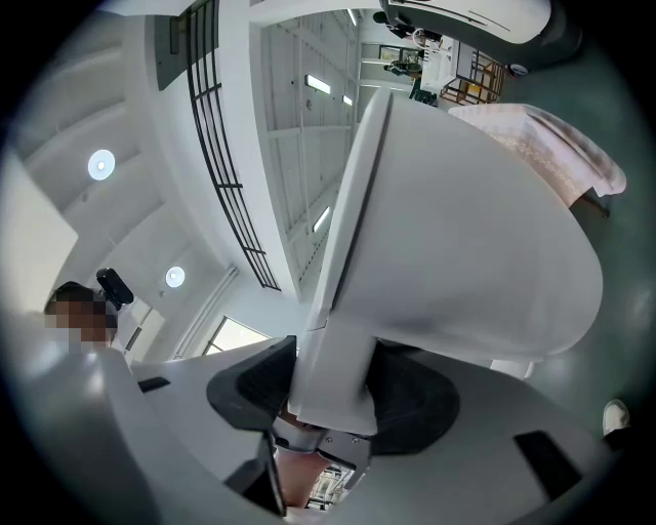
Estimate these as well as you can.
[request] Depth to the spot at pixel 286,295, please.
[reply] 13.8 feet
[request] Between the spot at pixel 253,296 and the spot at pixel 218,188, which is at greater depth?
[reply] the spot at pixel 253,296
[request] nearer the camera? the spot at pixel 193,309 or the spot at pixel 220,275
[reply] the spot at pixel 193,309
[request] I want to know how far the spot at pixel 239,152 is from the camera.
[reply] 5.3 feet
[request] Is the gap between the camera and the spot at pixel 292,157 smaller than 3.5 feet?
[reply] no
